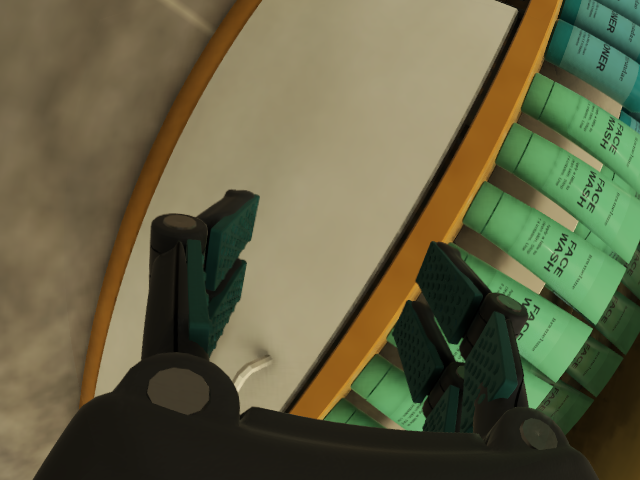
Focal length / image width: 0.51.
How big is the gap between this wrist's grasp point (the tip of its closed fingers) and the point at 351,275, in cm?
12.7

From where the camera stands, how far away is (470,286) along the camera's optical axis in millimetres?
96

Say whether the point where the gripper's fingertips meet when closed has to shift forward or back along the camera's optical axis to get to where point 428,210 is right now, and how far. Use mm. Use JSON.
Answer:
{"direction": "forward", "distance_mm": 99}

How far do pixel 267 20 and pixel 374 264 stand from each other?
291mm

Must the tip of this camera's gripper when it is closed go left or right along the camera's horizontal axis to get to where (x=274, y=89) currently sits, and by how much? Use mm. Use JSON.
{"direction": "left", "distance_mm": 50}

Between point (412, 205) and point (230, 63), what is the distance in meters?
0.259

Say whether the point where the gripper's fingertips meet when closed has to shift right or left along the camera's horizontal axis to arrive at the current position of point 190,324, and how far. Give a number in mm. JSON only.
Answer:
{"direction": "left", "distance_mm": 26}

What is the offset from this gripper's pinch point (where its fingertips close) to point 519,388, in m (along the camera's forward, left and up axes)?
(-0.072, -0.038, -0.013)

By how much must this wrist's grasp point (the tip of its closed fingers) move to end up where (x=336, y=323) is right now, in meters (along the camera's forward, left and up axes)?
(0.129, -0.008, -0.049)

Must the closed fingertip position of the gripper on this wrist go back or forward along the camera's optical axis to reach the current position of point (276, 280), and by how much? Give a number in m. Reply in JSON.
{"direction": "forward", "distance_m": 0.154}

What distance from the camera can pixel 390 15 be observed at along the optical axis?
9.77 inches

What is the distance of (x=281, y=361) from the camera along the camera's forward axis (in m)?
0.276

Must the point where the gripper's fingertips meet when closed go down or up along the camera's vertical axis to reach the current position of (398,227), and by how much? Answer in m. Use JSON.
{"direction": "up", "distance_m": 0.028}

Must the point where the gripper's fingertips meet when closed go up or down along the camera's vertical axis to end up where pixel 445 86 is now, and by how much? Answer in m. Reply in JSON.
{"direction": "up", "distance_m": 0.141}

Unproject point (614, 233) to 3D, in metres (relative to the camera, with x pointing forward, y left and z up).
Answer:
(0.212, -0.268, 0.006)

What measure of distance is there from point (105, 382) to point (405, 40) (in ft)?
1.981

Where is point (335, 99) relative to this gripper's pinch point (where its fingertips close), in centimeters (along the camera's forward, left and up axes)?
(13.9, -0.9, 14.1)

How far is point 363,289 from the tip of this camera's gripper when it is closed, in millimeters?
127

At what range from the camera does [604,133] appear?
8.28 inches

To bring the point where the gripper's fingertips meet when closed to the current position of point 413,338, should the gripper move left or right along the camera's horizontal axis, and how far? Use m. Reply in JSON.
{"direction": "right", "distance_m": 0.033}
